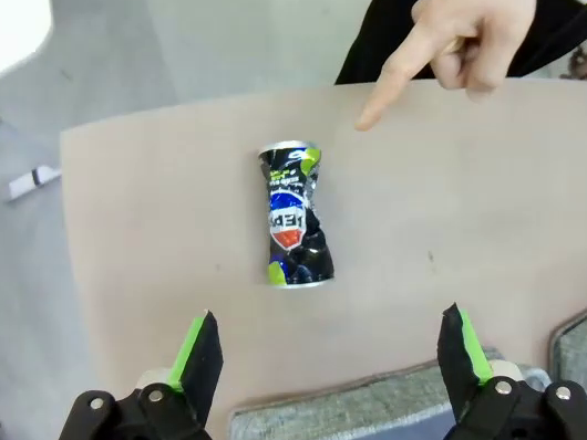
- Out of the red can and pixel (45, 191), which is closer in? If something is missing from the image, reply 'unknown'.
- unknown
- At which pixel can you see a dark can, and how far away, in m? If something is missing from the image, reply 'unknown'.
- (294, 216), 0.299 m
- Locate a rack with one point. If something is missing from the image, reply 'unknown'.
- unknown
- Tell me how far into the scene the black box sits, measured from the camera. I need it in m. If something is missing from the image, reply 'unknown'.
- unknown
